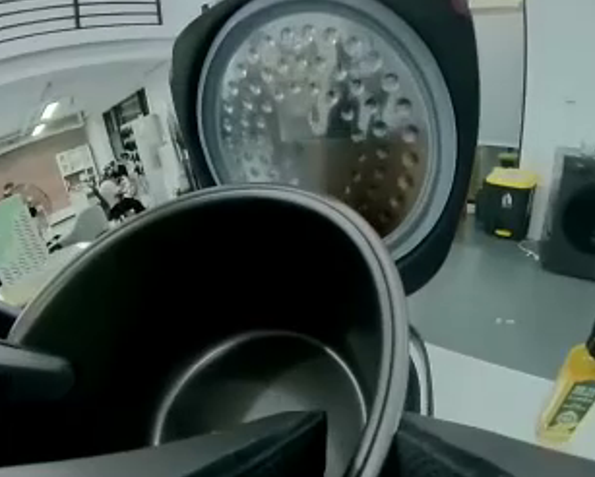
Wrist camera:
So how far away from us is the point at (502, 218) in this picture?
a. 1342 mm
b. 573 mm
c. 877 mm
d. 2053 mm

d

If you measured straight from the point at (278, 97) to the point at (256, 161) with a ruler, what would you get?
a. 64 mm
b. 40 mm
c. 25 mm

a

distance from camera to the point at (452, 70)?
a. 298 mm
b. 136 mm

b

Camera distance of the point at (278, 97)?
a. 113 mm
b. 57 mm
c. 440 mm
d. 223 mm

d

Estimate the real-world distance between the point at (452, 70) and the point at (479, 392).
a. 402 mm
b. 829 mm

a

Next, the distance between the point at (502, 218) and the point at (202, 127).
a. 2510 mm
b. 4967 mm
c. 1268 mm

a

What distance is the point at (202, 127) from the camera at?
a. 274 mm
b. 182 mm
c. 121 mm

a

